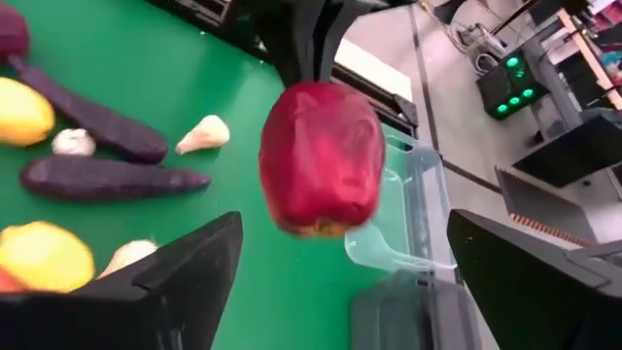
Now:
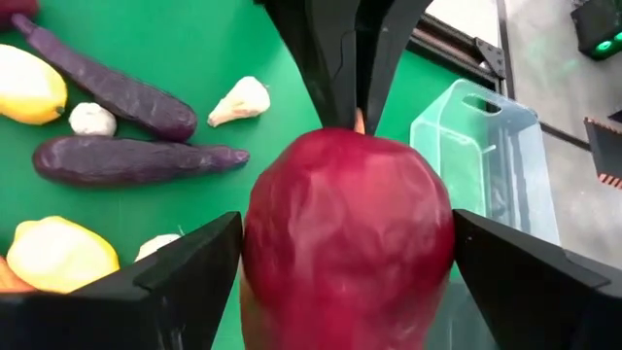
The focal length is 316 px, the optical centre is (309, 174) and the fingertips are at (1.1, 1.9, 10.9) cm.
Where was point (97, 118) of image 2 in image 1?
[81, 142]
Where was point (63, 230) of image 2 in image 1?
[49, 233]
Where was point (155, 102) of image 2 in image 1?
[133, 131]
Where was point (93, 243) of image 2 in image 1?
[76, 245]
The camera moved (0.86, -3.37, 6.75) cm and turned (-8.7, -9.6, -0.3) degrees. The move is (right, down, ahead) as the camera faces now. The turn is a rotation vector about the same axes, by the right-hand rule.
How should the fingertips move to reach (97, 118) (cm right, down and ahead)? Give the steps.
In image 1: (81, 142)
Lens distortion: small
Corrected for the turn = (81, 142) rotated by (8.7, 9.6, 0.3) degrees = (149, 97)
Disparity in x = 149 - 97 = 52 px
Pixels from centre = 149 - 309 = -160 px
Depth = (focal length × move right - pixels from centre × move ahead) / disparity = (316 × 0.86 - (-160) × 6.75) / 52 = (271.76 - (-1080)) / 52 = 1351.76 / 52 = 26.0 cm
Right of the camera ≈ -17.6 cm
Down from the camera ≈ -4.7 cm
From the fingertips = (right, down, depth) - fingertips = (-17.6, -4.7, 26.0) - (1.1, 1.9, 10.9) = (-18.7, -6.6, 15.1) cm
Would the fingertips close on that exact spot? no
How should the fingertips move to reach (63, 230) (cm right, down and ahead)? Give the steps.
In image 1: (49, 233)
Lens distortion: small
Corrected for the turn = (49, 233) rotated by (8.7, 9.6, 0.3) degrees = (131, 179)
Disparity in x = 131 - 63 = 68 px
Pixels from centre = 131 - 309 = -178 px
Depth = (focal length × move right - pixels from centre × move ahead) / disparity = (316 × 0.86 - (-178) × 6.75) / 68 = (271.76 - (-1201.5)) / 68 = 1473.26 / 68 = 21.7 cm
Right of the camera ≈ -17.1 cm
Down from the camera ≈ 3.9 cm
From the fingertips = (right, down, depth) - fingertips = (-17.1, 3.9, 21.7) - (1.1, 1.9, 10.9) = (-18.2, 2.0, 10.8) cm
Would the fingertips close on that exact spot? no
